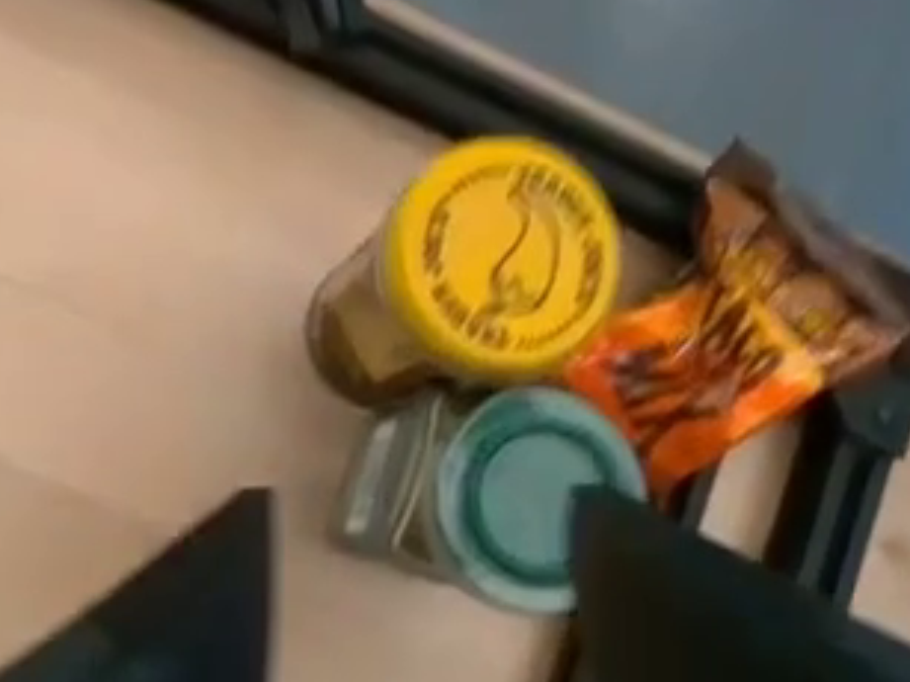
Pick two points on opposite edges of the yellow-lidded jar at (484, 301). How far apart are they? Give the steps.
Actual span: about 4.7 cm
Edge pixels: (390, 214), (557, 370)
Span in pixels = sqrt((557 - 390)^2 + (370 - 214)^2) = 229 px
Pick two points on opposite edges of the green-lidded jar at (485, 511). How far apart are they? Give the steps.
Actual span: about 4.4 cm
Edge pixels: (458, 586), (532, 389)
Span in pixels = sqrt((532 - 458)^2 + (586 - 389)^2) = 210 px
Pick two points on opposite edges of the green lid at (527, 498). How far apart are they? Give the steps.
Actual span: about 4.6 cm
Edge pixels: (468, 586), (590, 406)
Span in pixels = sqrt((590 - 468)^2 + (586 - 406)^2) = 217 px
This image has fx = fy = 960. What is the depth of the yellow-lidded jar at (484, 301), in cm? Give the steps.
Distance = focal length * actual span / span in pixels = 960 * 4.7 / 229 = 19.7 cm
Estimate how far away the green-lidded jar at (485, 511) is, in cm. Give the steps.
Distance = focal length * actual span / span in pixels = 960 * 4.4 / 210 = 20.1 cm
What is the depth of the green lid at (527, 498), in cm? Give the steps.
Distance = focal length * actual span / span in pixels = 960 * 4.6 / 217 = 20.4 cm
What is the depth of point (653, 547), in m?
0.087
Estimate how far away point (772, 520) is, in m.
0.314
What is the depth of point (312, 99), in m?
0.307
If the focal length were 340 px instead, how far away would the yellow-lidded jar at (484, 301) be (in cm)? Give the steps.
Distance = focal length * actual span / span in pixels = 340 * 4.7 / 229 = 7.0 cm
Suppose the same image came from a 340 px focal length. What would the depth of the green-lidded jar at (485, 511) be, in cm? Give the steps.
Distance = focal length * actual span / span in pixels = 340 * 4.4 / 210 = 7.1 cm
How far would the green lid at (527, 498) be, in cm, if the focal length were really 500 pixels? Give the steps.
Distance = focal length * actual span / span in pixels = 500 * 4.6 / 217 = 10.6 cm
